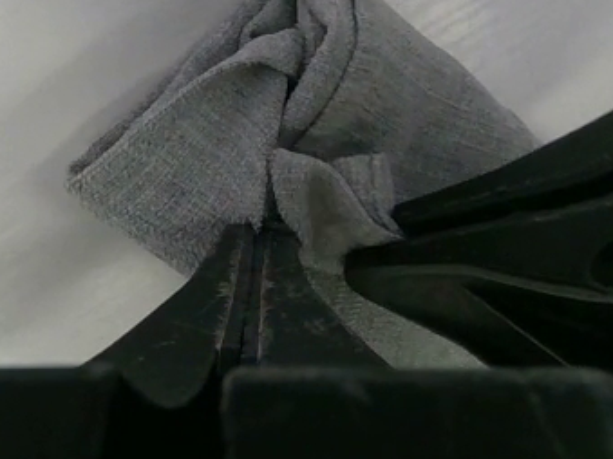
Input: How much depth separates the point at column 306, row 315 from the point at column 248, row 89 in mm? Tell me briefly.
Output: I'd say 55 mm.
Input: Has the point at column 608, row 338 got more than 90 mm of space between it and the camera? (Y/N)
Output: Y
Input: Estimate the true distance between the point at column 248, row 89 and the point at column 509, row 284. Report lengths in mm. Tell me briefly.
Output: My estimate is 67 mm.
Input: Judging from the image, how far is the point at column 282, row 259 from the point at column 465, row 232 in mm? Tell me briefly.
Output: Roughly 35 mm in a straight line.
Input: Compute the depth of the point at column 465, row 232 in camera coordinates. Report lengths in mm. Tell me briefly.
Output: The point at column 465, row 232 sits about 131 mm away.
